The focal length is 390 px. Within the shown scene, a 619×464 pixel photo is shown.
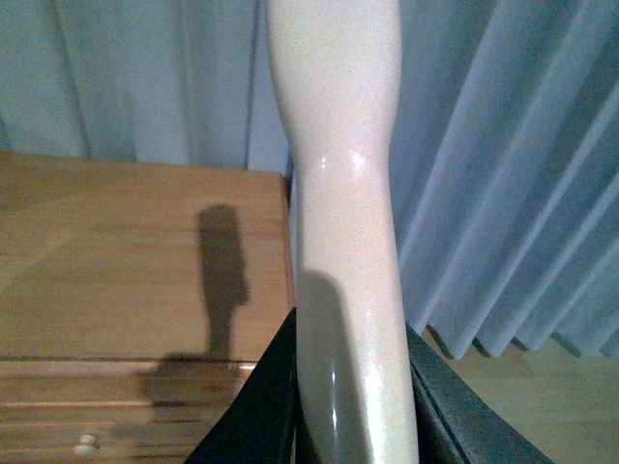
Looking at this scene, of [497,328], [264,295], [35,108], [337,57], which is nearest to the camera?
[337,57]

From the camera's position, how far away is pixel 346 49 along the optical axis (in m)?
0.093

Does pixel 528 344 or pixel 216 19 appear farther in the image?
pixel 528 344

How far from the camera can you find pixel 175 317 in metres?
0.445

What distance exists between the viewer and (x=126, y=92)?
0.631 m

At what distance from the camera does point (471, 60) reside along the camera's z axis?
1.931 ft

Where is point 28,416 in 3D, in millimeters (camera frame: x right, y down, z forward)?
(-278, 178, 377)

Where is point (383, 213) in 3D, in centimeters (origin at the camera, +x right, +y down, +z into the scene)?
(1.6, -0.5, 8.6)

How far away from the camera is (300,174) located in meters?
0.093

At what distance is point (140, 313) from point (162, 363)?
0.253ft

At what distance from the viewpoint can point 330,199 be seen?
84 mm

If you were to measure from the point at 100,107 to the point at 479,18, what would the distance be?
62.1 centimetres

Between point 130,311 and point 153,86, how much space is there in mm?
379

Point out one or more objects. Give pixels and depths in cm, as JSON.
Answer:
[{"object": "smooth cream handle", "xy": [343, 192], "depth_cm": 8.4}, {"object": "round drawer knob", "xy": [87, 445], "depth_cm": 41.6}]

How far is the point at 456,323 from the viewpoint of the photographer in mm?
1086

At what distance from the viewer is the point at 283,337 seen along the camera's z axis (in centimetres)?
8.4

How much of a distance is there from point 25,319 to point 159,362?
6.36 inches

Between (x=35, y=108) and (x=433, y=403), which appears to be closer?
(x=433, y=403)
